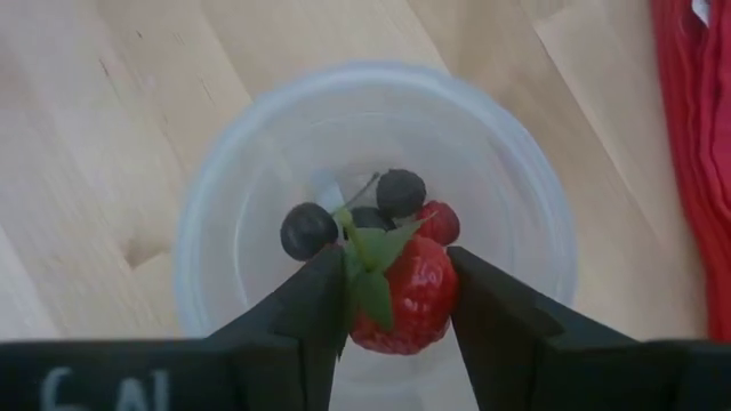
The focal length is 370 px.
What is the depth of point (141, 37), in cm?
18.7
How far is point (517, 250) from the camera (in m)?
0.174
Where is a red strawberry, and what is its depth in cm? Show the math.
Position in the image: (419, 275)
Endpoints: (381, 352), (447, 256)
Span in pixels = √((447 − 381)² + (352 − 256)²) = 116 px
Physical span ≈ 2.9 cm
Distance = focal length × physical span ÷ span in pixels = 370 × 2.9 ÷ 116 = 9.2 cm
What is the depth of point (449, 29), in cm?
18.4
